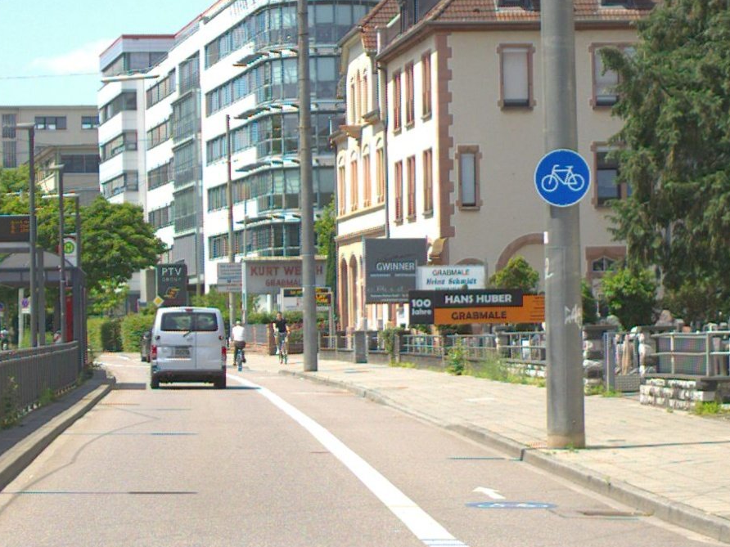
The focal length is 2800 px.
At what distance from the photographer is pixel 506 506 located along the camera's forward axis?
2275 cm

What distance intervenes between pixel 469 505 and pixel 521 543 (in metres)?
4.19

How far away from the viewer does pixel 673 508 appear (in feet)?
71.7

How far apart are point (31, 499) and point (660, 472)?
5.98m

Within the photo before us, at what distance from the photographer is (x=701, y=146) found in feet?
179

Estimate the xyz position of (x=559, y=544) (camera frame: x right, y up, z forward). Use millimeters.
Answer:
(1286, -1779, 18576)

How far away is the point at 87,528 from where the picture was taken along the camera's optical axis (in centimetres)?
1990

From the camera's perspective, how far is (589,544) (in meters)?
18.7

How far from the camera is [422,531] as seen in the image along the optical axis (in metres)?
19.9

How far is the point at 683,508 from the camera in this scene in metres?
21.5

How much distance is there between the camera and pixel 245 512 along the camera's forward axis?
21.8 meters

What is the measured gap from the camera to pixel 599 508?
74.2 feet

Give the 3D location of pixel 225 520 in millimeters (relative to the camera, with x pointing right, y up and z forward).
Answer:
(-1045, -1840, 20932)

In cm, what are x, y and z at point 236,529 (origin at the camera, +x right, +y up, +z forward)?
(-92, -181, 1992)

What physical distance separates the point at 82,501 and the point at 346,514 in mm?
2583

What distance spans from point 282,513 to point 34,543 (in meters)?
4.00
